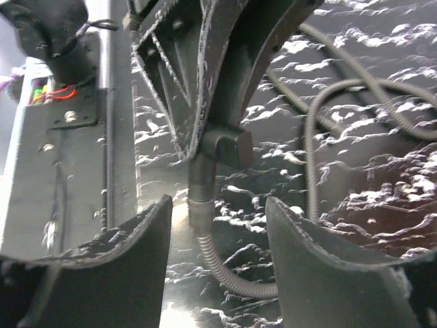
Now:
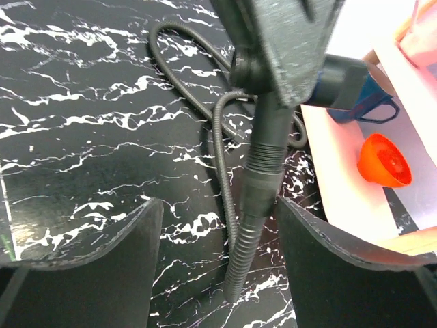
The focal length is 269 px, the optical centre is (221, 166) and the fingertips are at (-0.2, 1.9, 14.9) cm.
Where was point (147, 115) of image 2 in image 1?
[245, 115]
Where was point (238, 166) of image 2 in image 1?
[337, 161]
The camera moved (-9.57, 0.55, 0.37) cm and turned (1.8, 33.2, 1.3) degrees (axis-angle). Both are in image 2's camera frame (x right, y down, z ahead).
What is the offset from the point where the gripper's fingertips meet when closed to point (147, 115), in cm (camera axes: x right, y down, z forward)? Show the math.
Match in image 1: (245, 115)
Lens distortion: small
With the camera's turn undone = (245, 115) rotated by (-1.8, -33.2, -1.3) degrees = (76, 119)
Shift in x = 76 − 147 = -71 px
Pixels from centre = 76 − 221 = -145 px
Depth = (focal length × move right − pixels from centre × move ahead) ÷ shift = (269 × (-9.57) − (-145) × 0.37) ÷ (-71) = (-2574.33 − (-53.65)) ÷ (-71) = -2520.68 ÷ (-71) = 35.5 cm
Right of the camera = (x − centre x) × depth ÷ focal length = (147 − 221) × 35.5 ÷ 269 = -9.8 cm
Down from the camera = (y − centre y) × depth ÷ focal length = (115 − 166) × 35.5 ÷ 269 = -6.7 cm
Offset = (right, down, depth) − fingertips = (-9.8, -6.7, 35.5) − (-0.2, 1.9, 14.9) = (-9.6, -8.6, 20.6) cm
Would the fingertips close on that exact spot? no
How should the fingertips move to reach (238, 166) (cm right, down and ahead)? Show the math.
Match in image 1: (337, 161)
Lens distortion: small
With the camera's turn undone = (337, 161) rotated by (-1.8, -33.2, -1.3) degrees = (174, 169)
Shift in x = 174 − 238 = -64 px
Pixels from centre = 174 − 221 = -47 px
Depth = (focal length × move right − pixels from centre × move ahead) ÷ shift = (269 × (-9.57) − (-47) × 0.37) ÷ (-64) = (-2574.33 − (-17.39)) ÷ (-64) = -2556.94 ÷ (-64) = 40.0 cm
Right of the camera = (x − centre x) × depth ÷ focal length = (238 − 221) × 40.0 ÷ 269 = 2.5 cm
Down from the camera = (y − centre y) × depth ÷ focal length = (166 − 166) × 40.0 ÷ 269 = 0.0 cm
Offset = (right, down, depth) − fingertips = (2.5, 0.0, 40.0) − (-0.2, 1.9, 14.9) = (2.7, -1.9, 25.1) cm
Would the fingertips close on that exact spot? no
